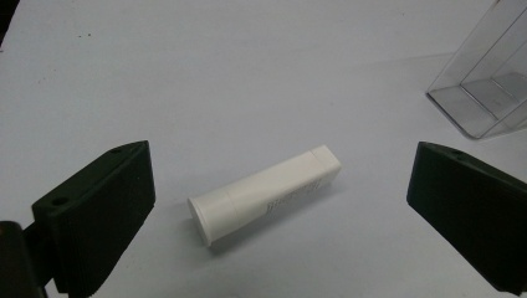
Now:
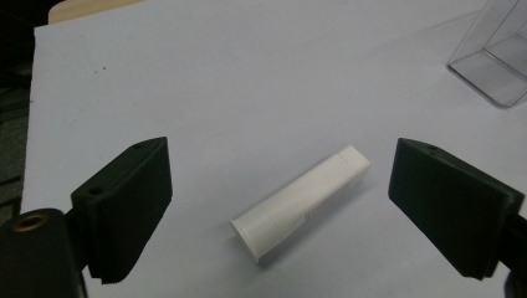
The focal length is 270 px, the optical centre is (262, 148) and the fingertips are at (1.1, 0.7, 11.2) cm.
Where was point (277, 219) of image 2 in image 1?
[238, 204]
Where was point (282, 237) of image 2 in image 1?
[240, 224]
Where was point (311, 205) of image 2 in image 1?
[275, 195]
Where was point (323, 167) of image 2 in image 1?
[294, 160]
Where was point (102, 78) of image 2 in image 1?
[85, 44]
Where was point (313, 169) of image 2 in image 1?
[284, 161]
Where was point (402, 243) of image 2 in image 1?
[362, 251]
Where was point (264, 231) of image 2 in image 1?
[222, 214]
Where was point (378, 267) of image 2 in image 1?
[334, 271]
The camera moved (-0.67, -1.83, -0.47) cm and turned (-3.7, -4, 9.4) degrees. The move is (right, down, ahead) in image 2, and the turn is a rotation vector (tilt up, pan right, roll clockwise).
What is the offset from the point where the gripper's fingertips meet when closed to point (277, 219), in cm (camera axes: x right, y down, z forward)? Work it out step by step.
Match in image 1: (238, 204)
Lens distortion: small
With the camera's turn undone = (238, 204) rotated by (3.7, 4, -9.4) degrees = (265, 188)
Disparity in y = 188 - 219 = -31 px
Pixels from centre = 188 - 148 = 40 px
Depth = (focal length · move down - pixels from centre · move ahead) / disparity = (270 · (-1.83) - 40 · (-0.47)) / (-31) = (-494.1 - (-18.8)) / (-31) = -475.3 / (-31) = 15.3 cm
Right of the camera = (x - centre x) · depth / focal length = (277 - 262) · 15.3 / 270 = 0.8 cm
Down from the camera = (y - centre y) · depth / focal length = (219 - 148) · 15.3 / 270 = 4.0 cm
From the fingertips = (right, down, depth) - fingertips = (0.8, 4.0, 15.3) - (1.1, 0.7, 11.2) = (-0.3, 3.3, 4.1) cm
Would the fingertips close on that exact spot? no
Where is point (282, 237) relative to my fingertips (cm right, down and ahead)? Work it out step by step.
Match in image 1: (240, 224)
Lens distortion: small
With the camera's turn undone = (240, 224) rotated by (3.7, 4, -9.4) degrees = (270, 206)
Disparity in y = 206 - 237 = -31 px
Pixels from centre = 206 - 148 = 58 px
Depth = (focal length · move down - pixels from centre · move ahead) / disparity = (270 · (-1.83) - 58 · (-0.47)) / (-31) = (-494.1 - (-27.26)) / (-31) = -466.84 / (-31) = 15.1 cm
Right of the camera = (x - centre x) · depth / focal length = (282 - 262) · 15.1 / 270 = 1.1 cm
Down from the camera = (y - centre y) · depth / focal length = (237 - 148) · 15.1 / 270 = 5.0 cm
From the fingertips = (right, down, depth) - fingertips = (1.1, 5.0, 15.1) - (1.1, 0.7, 11.2) = (0.0, 4.3, 3.9) cm
Would the fingertips close on that exact spot? no
